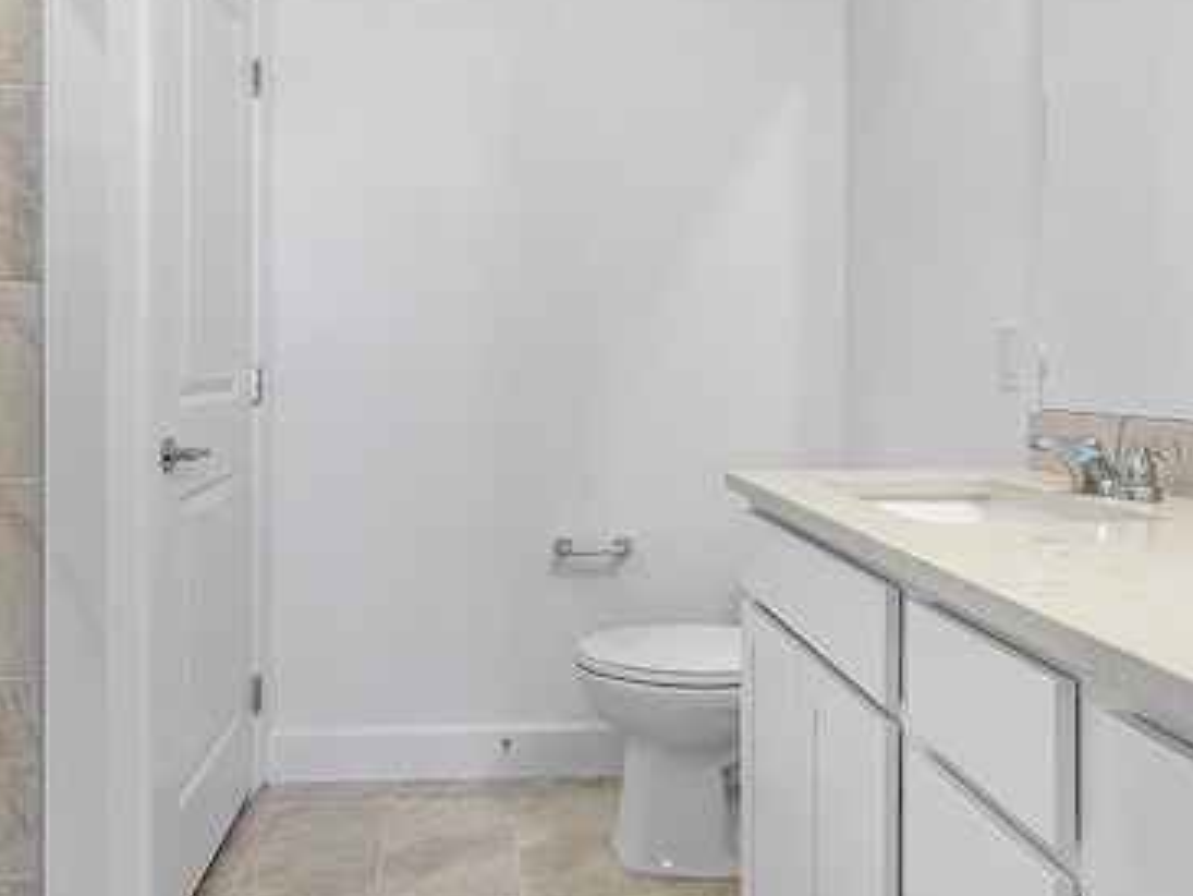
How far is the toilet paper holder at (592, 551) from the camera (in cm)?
264.5
